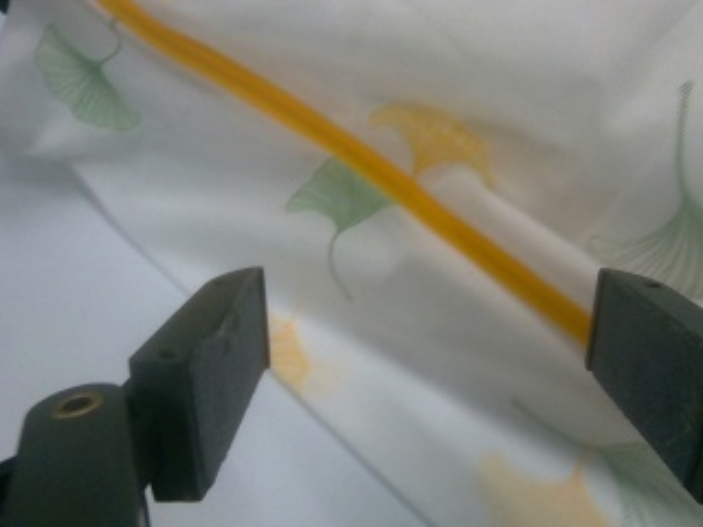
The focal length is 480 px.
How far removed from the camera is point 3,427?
167 mm

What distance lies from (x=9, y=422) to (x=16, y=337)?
3.6 centimetres

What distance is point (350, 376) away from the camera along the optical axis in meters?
0.170

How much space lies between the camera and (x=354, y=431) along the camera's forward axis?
0.158 metres

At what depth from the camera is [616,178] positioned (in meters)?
0.134

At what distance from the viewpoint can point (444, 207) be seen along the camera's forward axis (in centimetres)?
15.9

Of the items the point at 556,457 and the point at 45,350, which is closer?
the point at 556,457

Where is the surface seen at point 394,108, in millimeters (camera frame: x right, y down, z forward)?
(16, -56, 170)

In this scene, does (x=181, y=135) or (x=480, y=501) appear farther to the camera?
(x=181, y=135)

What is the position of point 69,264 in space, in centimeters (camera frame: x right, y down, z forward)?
(-12.1, 0.0, 21.3)

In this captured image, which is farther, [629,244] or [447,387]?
[447,387]

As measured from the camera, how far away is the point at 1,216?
0.235 meters

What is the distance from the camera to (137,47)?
0.206 metres

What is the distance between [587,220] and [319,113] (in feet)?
0.345

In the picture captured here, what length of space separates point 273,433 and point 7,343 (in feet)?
0.365

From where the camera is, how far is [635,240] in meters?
0.135

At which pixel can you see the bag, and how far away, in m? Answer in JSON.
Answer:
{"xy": [532, 132], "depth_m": 0.146}

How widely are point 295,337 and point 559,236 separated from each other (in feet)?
0.328
